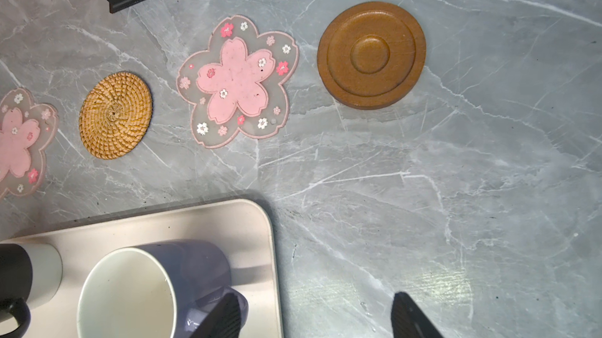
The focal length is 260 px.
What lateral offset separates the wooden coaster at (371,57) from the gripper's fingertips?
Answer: right 2.5 inches
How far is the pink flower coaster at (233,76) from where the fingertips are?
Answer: about 10.6 inches
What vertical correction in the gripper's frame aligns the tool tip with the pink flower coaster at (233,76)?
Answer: up 1.2 inches
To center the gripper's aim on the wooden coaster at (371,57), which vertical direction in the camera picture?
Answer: up
